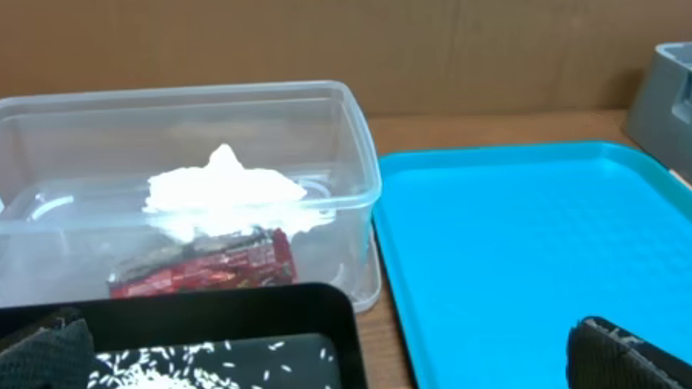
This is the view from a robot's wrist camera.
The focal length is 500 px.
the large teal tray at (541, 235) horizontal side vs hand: right
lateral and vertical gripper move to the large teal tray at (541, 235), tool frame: right by 18 centimetres, down by 18 centimetres
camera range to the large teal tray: 44 centimetres
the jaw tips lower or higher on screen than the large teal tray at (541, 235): lower
